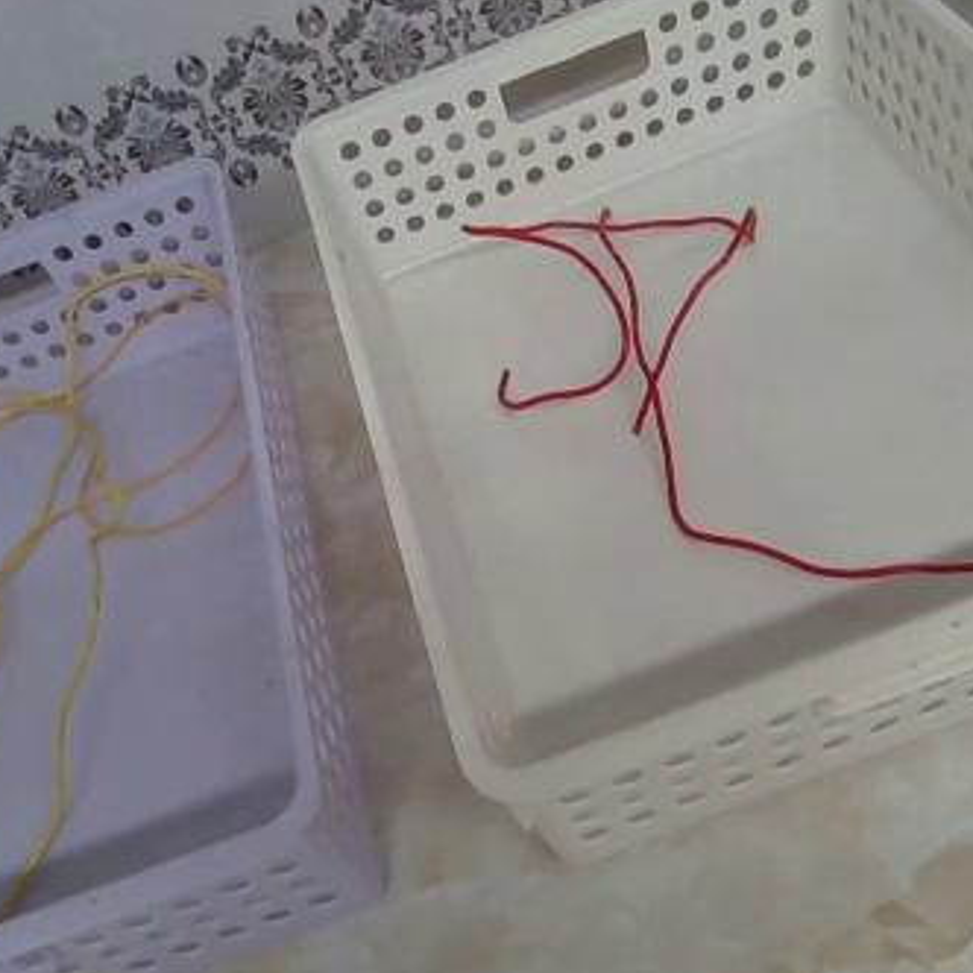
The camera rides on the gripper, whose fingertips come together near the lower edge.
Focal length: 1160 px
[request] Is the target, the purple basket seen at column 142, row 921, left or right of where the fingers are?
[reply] Left
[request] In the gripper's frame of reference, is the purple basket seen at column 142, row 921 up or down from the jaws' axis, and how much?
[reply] 166 millimetres down
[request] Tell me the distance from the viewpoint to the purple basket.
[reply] ~321 millimetres
